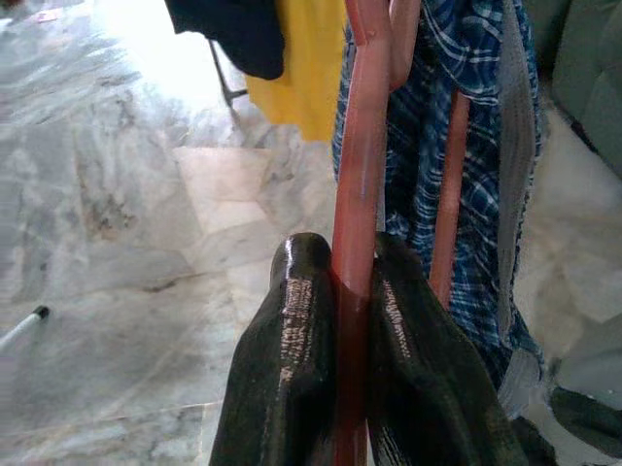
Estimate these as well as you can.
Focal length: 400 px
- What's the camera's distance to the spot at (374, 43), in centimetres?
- 9.2 cm.
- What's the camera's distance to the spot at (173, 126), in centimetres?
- 133.3 cm.
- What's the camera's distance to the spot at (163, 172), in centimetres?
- 120.9 cm.
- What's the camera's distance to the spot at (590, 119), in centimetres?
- 100.4 cm.
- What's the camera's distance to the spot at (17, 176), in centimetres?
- 131.1 cm.
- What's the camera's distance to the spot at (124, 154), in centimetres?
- 128.6 cm.
